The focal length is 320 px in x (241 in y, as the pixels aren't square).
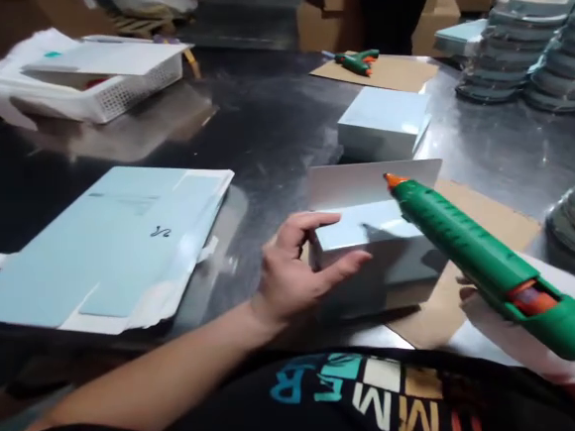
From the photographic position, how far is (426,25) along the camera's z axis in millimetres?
1548

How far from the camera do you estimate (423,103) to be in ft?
1.72

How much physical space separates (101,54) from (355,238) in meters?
0.94

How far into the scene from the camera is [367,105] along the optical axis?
52.9 centimetres

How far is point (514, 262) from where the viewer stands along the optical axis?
165mm

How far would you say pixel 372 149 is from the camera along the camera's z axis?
0.54 m

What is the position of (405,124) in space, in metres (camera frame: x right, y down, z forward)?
(0.203, -0.207, 0.493)

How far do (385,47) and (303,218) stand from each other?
2063 mm

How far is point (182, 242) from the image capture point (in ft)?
1.55

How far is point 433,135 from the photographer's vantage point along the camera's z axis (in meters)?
0.65

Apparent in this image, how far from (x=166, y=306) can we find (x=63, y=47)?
36.69 inches

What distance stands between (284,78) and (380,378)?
949 millimetres

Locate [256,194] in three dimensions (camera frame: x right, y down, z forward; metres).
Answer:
(-0.055, -0.057, 0.639)

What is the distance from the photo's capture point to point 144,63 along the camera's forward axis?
0.80 metres

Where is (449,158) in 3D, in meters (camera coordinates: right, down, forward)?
(0.338, -0.155, 0.594)

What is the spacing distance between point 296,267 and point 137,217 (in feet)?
1.03

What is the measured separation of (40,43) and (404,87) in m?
0.94

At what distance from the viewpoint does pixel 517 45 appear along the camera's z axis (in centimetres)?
55.8
